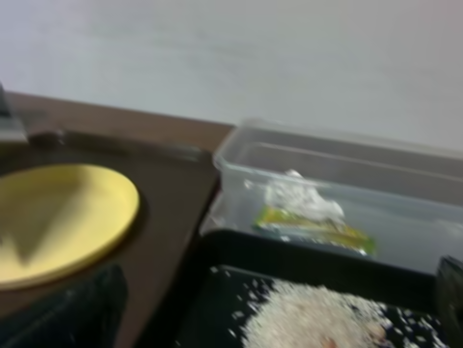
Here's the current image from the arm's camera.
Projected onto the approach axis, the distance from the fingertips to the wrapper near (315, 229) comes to 21.0 cm.
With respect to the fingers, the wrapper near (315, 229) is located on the right.
